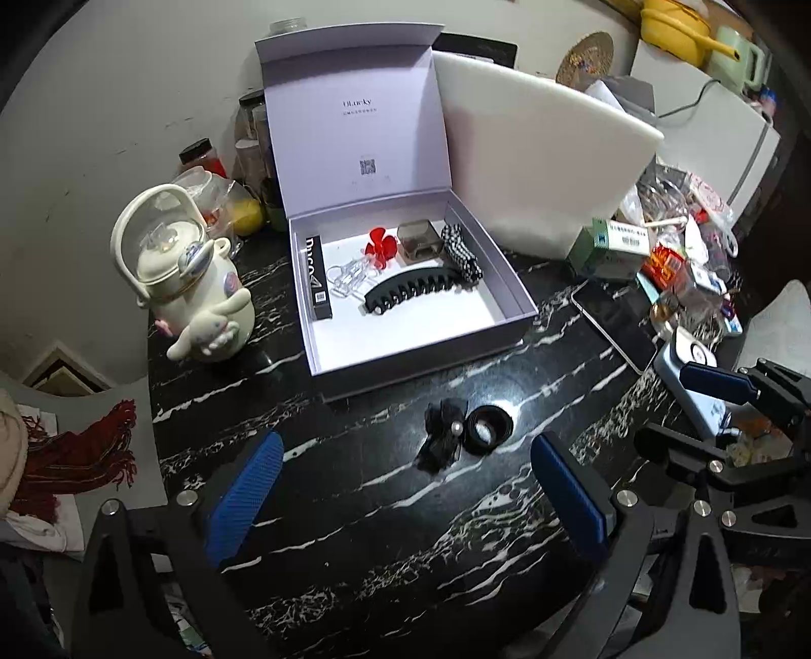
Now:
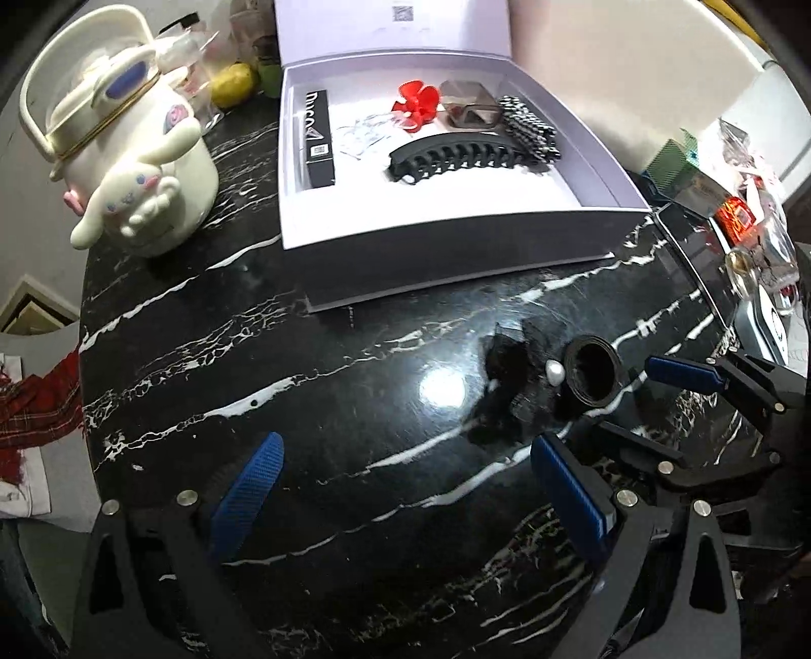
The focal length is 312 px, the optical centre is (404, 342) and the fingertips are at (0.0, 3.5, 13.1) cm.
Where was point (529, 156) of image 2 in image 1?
[461, 278]
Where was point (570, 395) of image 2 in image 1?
[474, 441]
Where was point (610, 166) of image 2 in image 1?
[516, 284]
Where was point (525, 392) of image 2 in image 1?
[439, 440]
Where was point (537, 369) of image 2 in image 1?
[448, 428]
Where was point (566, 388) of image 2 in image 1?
[470, 437]
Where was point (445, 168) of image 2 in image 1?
[401, 299]
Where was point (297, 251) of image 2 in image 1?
[319, 376]
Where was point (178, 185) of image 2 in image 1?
[238, 326]
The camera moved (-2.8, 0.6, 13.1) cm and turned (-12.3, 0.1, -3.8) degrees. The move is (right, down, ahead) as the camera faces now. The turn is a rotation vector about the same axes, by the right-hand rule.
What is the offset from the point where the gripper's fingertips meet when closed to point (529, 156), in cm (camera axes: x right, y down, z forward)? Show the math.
Same point in image 1: (461, 278)
Lens distortion: too large to triangulate
Depth ≈ 20.8 cm
Right of the camera ≈ 10.3 cm
Down from the camera ≈ -15.3 cm
Offset = (right, down, depth) − fingertips = (10.3, -15.3, 20.8) − (0.0, 3.5, 13.1) = (10.3, -18.8, 7.7) cm
Is that point where the fingertips would close? no
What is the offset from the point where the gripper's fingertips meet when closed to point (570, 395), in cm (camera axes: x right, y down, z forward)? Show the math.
Same point in image 1: (474, 441)
Lens distortion: too large to triangulate
Depth ≈ 13.9 cm
Right of the camera ≈ 8.4 cm
Down from the camera ≈ 2.6 cm
Offset = (right, down, depth) − fingertips = (8.4, 2.6, 13.9) − (0.0, 3.5, 13.1) = (8.4, -0.9, 0.8) cm
Is that point where the fingertips would close? no
